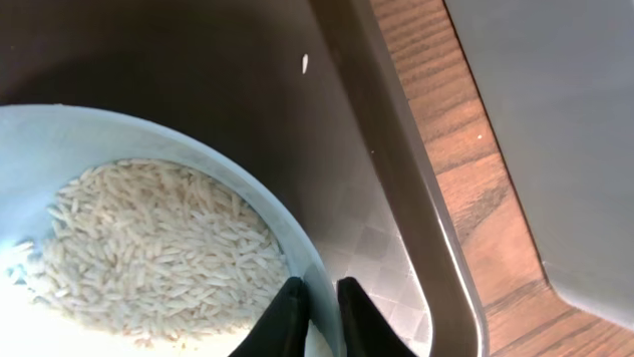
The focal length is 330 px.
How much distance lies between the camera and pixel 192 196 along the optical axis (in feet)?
0.336

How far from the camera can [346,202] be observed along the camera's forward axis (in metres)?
0.120

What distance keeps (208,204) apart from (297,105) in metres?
0.045

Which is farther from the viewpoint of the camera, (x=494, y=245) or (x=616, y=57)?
(x=494, y=245)

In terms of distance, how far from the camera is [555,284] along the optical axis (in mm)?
134

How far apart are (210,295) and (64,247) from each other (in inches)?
1.87

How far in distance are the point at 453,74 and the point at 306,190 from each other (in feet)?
0.236

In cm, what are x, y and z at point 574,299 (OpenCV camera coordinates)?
(10.2, 4.8, 12.8)

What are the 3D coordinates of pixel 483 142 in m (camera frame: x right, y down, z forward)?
(0.066, -0.014, 0.129)

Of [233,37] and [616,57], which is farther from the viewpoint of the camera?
[233,37]

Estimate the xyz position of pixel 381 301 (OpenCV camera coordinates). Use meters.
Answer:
(0.025, 0.047, 0.125)

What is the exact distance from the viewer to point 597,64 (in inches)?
3.30

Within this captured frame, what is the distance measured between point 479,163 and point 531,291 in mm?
62

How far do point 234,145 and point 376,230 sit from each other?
6.0 centimetres

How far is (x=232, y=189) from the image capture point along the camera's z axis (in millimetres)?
104

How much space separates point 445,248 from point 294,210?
2.18 inches

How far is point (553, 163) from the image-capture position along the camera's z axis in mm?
109

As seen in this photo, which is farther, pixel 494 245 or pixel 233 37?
pixel 494 245

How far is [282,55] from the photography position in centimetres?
11.2

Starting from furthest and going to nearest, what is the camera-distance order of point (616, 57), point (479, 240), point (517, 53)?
point (479, 240) > point (517, 53) > point (616, 57)

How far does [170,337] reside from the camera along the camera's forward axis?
0.346 ft

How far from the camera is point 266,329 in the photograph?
6.3 centimetres

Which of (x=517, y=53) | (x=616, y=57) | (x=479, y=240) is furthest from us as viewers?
(x=479, y=240)
